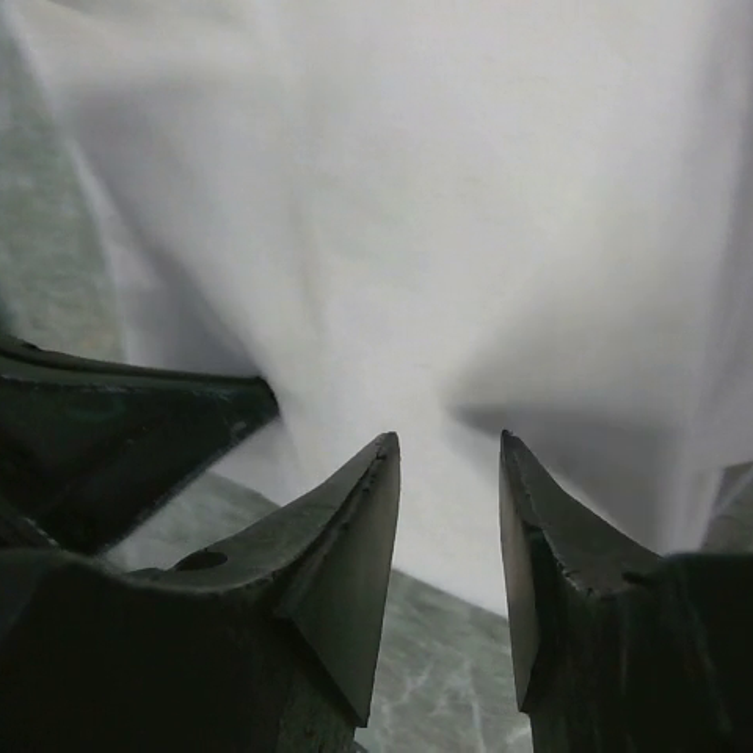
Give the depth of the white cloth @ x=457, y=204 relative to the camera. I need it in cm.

~15.2 centimeters

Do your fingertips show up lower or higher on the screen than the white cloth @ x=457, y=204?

lower

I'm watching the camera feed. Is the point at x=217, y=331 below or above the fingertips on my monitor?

above

